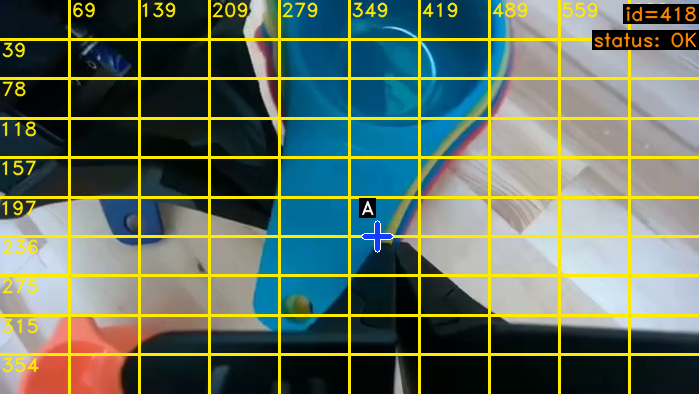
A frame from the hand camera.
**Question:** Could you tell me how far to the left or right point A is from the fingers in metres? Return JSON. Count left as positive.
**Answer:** {"left_m": 0.004}

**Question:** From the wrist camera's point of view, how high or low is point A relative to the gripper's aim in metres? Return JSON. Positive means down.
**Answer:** {"down_m": -0.007}

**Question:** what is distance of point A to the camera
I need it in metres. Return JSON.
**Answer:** {"answer_m": 0.108}

